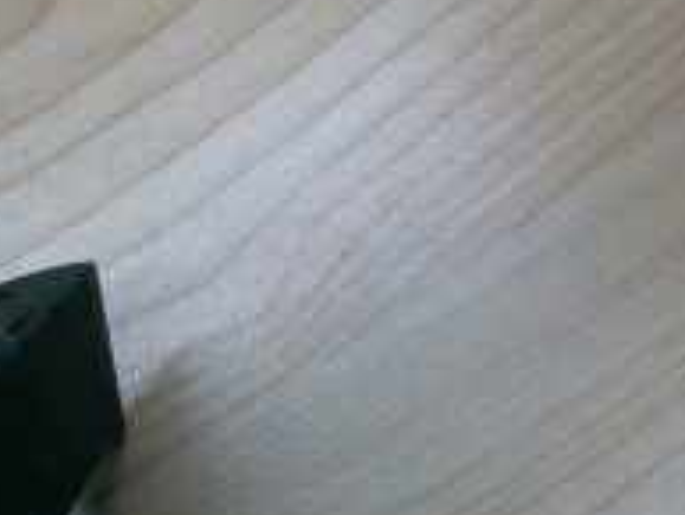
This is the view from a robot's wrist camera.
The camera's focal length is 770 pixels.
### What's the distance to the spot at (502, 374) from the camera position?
0.094 m

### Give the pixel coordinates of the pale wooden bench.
(399, 243)

